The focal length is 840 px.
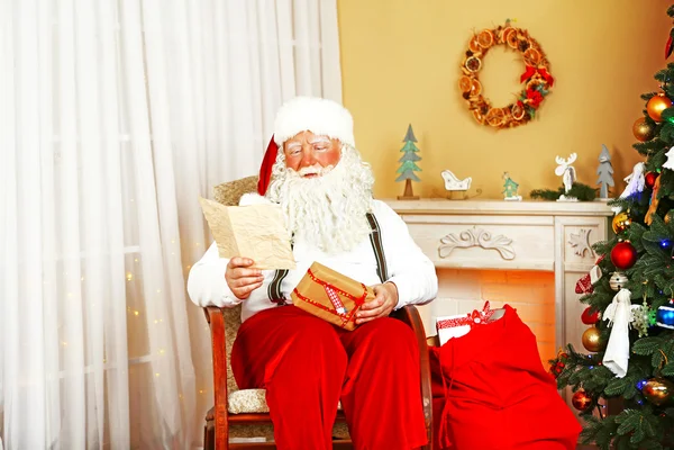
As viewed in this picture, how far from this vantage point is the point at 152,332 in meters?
3.29

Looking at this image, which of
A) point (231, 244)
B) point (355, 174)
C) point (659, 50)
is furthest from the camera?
point (659, 50)

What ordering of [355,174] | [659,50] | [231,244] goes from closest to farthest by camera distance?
[231,244], [355,174], [659,50]

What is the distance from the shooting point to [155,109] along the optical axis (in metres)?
3.33

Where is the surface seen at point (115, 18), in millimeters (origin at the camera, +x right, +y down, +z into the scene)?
(-842, -782, 3188)

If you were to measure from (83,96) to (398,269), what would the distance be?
1305 millimetres

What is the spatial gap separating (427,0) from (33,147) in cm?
225

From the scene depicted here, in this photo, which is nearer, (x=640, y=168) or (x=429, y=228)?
(x=640, y=168)

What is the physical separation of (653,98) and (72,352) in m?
2.22

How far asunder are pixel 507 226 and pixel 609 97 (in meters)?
0.77

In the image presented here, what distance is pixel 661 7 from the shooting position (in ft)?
12.2

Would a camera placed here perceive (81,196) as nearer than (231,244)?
No

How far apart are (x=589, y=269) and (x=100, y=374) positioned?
81.1 inches

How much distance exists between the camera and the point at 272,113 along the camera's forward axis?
3898mm

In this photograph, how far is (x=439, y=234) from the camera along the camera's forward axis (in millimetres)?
3945

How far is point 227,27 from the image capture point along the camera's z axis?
3.71m

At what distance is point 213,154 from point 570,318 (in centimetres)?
172

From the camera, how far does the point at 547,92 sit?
13.1ft

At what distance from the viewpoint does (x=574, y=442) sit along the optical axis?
102 inches

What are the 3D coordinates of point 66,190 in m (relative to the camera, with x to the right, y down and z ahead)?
(-0.97, -0.12, 3.01)

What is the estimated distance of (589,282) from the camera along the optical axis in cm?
333

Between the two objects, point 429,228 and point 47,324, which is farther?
point 429,228

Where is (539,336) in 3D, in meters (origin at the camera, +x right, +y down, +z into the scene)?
(1.00, 0.55, 4.15)
